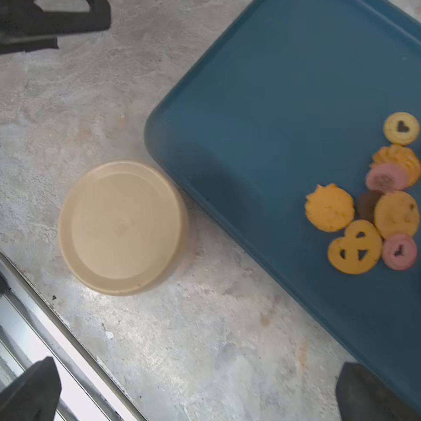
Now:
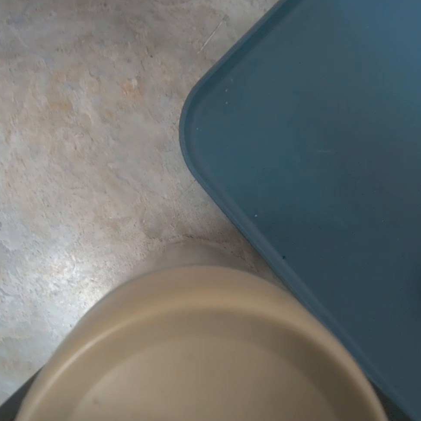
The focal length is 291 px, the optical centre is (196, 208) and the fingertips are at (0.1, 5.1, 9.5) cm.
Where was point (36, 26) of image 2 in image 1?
[73, 95]
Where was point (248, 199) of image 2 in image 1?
[184, 170]
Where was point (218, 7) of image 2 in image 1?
[165, 73]
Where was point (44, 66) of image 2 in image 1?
[77, 114]
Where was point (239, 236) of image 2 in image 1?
[182, 193]
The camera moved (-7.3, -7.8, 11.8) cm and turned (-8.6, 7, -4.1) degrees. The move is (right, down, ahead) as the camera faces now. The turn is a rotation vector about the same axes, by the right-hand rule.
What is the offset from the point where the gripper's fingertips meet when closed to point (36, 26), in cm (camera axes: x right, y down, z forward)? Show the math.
Same point in image 1: (73, 95)
Lens distortion: small
Corrected for the turn = (73, 95) rotated by (8.6, -7, 4.1) degrees = (28, 20)
Shift in x = 28 - 36 = -8 px, too small to triangulate
Depth by eye ≈ 16.9 cm
Right of the camera ≈ -9.2 cm
Down from the camera ≈ -9.9 cm
From the fingertips = (right, down, depth) - fingertips = (-9.2, -9.9, 16.9) - (0.1, 5.1, 9.5) = (-9.3, -15.0, 7.4) cm
Between the fingers? no
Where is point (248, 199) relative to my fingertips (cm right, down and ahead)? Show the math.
Same point in image 1: (184, 170)
Lens distortion: small
Corrected for the turn = (184, 170) rotated by (8.6, -7, 4.1) degrees = (152, 121)
Shift in x = 152 - 248 = -96 px
Pixels from centre = 152 - 196 = -44 px
Depth = (focal length * move right - pixels from centre * move ahead) / shift = (291 * (-7.3) - (-44) * 11.8) / (-96) = (-2124.3 - (-519.2)) / (-96) = -1605.1 / (-96) = 16.7 cm
Right of the camera = (x - centre x) * depth / focal length = (248 - 196) * 16.7 / 291 = 3.0 cm
Down from the camera = (y - centre y) * depth / focal length = (199 - 208) * 16.7 / 291 = -0.5 cm
From the fingertips = (right, down, depth) - fingertips = (3.0, -0.5, 16.7) - (0.1, 5.1, 9.5) = (2.9, -5.6, 7.2) cm
Between the fingers? no
